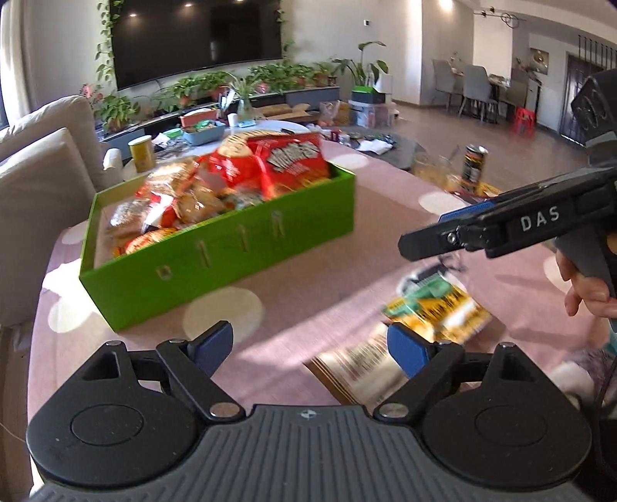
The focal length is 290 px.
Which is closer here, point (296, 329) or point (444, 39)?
point (296, 329)

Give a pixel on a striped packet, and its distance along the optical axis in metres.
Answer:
[363,363], 0.166 metres

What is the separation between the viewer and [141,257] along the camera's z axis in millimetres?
200

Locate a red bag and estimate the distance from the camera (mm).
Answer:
(293, 162), 281 mm

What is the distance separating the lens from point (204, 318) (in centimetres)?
22.7

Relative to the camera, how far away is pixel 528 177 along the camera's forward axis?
194.5cm

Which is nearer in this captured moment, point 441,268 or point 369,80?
point 441,268

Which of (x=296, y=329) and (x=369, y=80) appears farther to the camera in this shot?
(x=369, y=80)

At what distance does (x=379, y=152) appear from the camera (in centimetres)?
103.7

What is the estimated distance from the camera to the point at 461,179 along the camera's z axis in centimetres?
55.0

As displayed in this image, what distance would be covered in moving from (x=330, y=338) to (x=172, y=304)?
140mm

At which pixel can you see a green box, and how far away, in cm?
(216, 255), 23.9 cm

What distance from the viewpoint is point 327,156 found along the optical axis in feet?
1.638

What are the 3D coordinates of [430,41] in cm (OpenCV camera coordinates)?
(175.6, -311.2, 300.1)

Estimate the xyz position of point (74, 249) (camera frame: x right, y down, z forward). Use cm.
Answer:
(-34.4, -1.4, 32.5)

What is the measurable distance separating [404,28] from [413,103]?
1188mm

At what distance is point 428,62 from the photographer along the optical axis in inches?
126.28

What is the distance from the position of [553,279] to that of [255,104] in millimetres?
2515

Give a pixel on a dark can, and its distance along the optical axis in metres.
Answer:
(474, 168), 0.531 metres

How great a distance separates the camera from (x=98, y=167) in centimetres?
51.3

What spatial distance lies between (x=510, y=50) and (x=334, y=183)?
544.2 centimetres

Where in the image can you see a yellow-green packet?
(436, 305)
